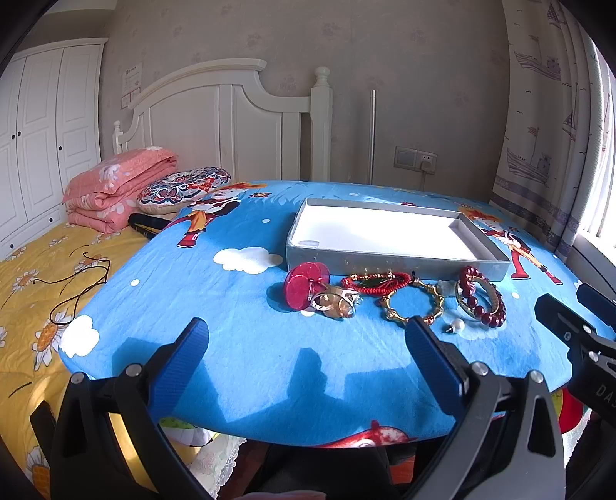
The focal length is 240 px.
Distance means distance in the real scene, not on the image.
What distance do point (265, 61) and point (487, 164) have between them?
104.5cm

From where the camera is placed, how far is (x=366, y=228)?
0.363m

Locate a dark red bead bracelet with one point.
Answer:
[481,298]

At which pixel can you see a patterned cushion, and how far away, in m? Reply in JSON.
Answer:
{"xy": [185, 189], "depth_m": 0.680}

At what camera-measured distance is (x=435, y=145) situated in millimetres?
780

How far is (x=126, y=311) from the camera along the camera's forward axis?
197 millimetres

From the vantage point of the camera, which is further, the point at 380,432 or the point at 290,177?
the point at 290,177

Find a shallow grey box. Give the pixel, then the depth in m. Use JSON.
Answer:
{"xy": [393, 260], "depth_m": 0.244}

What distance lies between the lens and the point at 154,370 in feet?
0.208

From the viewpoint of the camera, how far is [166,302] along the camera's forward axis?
21.6 centimetres

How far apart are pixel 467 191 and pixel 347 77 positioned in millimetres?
680

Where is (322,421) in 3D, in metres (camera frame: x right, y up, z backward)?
(0.010, -0.108, -0.125)

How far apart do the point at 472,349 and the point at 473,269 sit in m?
0.099

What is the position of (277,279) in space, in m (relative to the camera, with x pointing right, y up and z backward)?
(-0.032, -0.028, -0.257)

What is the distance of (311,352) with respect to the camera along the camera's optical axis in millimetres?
175

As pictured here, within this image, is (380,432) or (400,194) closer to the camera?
(380,432)

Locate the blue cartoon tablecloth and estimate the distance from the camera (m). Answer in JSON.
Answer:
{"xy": [250, 346], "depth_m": 0.178}

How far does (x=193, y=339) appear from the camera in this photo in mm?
91

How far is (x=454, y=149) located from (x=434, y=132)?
105 millimetres

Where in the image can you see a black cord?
(78,296)

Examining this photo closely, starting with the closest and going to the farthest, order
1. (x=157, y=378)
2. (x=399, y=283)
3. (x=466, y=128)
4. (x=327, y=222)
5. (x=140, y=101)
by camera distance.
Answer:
(x=157, y=378) → (x=399, y=283) → (x=327, y=222) → (x=466, y=128) → (x=140, y=101)

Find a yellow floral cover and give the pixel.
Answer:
[35,308]

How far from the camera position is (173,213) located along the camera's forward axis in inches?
26.69
